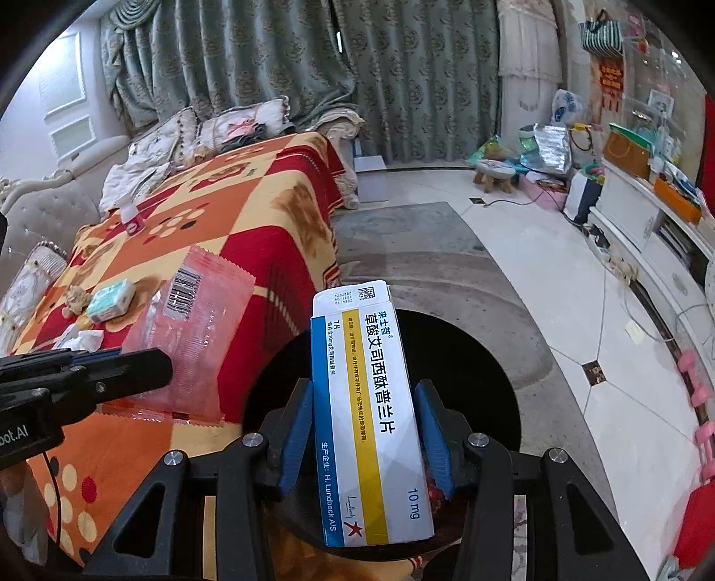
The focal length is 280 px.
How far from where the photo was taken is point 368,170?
50.42 inches

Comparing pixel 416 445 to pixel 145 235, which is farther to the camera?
pixel 145 235

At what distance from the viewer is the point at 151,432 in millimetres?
160

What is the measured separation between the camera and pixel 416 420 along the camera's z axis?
0.103m

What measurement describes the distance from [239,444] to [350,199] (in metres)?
1.390

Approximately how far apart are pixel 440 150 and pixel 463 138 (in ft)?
0.746

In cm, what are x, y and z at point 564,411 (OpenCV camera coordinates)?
(54.7, 25.0, 55.9)

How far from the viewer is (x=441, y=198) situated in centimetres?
137.5

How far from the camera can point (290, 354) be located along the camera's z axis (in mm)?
221

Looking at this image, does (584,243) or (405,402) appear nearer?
(405,402)

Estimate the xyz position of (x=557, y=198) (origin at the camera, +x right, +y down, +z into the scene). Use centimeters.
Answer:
(116.6, -70.4, 120.6)

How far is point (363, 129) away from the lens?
161.2 centimetres

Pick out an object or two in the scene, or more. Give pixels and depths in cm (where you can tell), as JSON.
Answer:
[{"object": "grey rug", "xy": [447, 267], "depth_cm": 97.0}, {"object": "small white bottle", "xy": [132, 219], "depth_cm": 42.9}, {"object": "black bin", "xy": [469, 357], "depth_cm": 21.3}, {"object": "teal tissue pack", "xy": [110, 301]}]

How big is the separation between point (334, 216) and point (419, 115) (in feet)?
3.673

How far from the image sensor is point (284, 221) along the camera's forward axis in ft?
1.191

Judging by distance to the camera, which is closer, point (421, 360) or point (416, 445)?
point (416, 445)

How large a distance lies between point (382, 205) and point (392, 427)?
4.630 feet

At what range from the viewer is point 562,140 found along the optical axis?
3.479 ft
